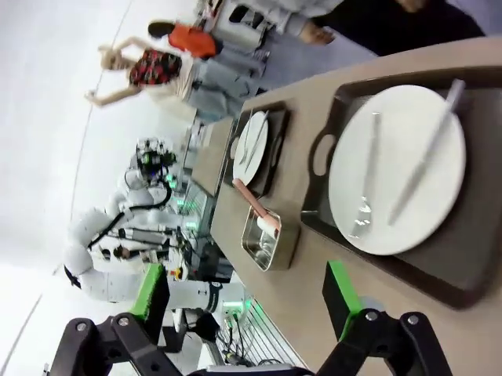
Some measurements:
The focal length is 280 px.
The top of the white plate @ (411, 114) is 2.3 centimetres above the table.
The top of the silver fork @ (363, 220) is 1.9 centimetres above the table.
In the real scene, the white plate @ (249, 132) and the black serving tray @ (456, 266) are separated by 82.2 centimetres, point to point.
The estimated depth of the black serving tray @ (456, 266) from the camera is 26.6 centimetres.
